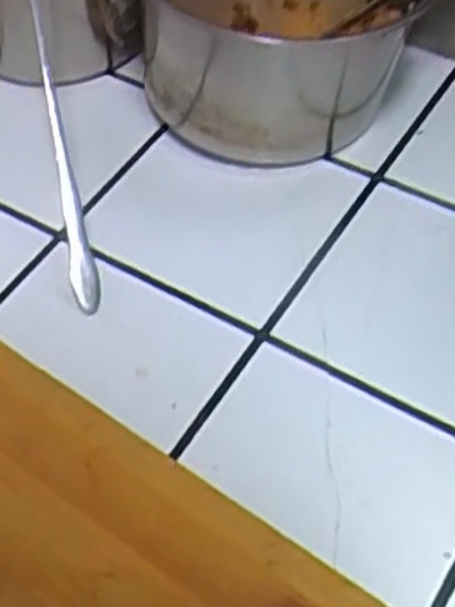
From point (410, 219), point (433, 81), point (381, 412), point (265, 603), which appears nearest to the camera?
point (265, 603)

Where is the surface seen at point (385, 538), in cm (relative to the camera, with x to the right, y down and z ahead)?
(5.2, 7.7, 30.5)

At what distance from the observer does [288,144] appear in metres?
0.401

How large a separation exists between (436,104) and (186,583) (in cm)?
26.4

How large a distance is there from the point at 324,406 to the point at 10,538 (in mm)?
123

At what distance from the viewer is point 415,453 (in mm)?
324

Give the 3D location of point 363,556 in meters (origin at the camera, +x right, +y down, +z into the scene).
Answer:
(0.044, 0.082, 0.302)

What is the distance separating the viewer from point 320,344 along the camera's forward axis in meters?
0.356

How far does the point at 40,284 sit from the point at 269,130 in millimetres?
117

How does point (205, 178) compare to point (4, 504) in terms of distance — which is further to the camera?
point (205, 178)

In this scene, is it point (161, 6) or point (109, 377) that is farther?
point (161, 6)

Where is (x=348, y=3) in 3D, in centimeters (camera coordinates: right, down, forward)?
(4.8, -12.1, 37.2)

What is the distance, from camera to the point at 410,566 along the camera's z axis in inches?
11.79

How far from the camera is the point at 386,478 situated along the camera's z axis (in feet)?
1.049

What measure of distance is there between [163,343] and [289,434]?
61mm

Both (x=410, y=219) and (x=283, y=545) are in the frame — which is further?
(x=410, y=219)

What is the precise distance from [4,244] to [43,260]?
0.064ft

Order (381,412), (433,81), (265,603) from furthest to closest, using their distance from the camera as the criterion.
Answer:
(433,81) → (381,412) → (265,603)

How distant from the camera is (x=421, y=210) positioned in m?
0.399

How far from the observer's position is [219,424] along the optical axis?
0.334m

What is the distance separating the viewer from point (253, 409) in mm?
336

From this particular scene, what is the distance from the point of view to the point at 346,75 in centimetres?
39.3

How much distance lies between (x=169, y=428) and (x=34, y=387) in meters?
0.052
